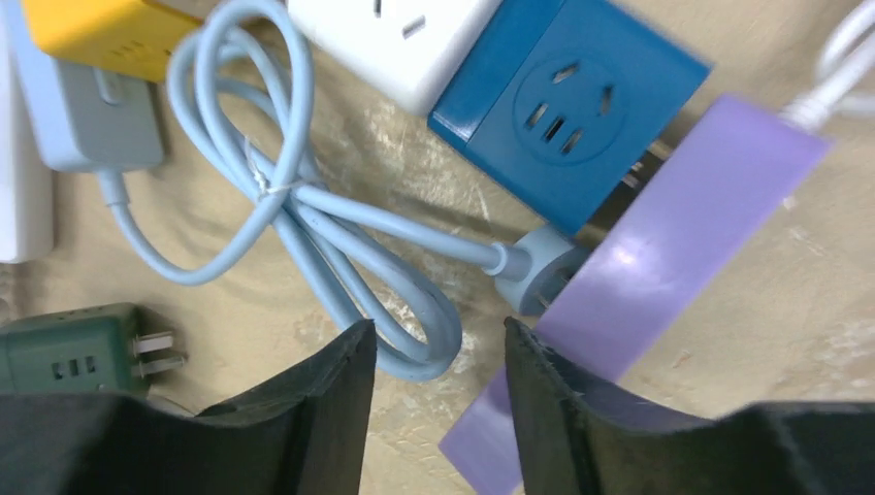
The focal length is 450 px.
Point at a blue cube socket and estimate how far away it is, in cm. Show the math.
Pixel: (573, 85)
Edge pixels: (483, 32), (642, 155)
Apparent size = sqrt((642 - 483)^2 + (155 - 32)^2) = 201 px
True size: about 5.7 cm
Depth = focal length * true size / apparent size = 450 * 5.7 / 201 = 12.8 cm
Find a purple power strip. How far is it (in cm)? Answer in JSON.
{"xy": [742, 160], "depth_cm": 12.0}
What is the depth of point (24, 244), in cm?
25.5
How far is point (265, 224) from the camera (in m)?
0.160
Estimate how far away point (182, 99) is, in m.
0.179
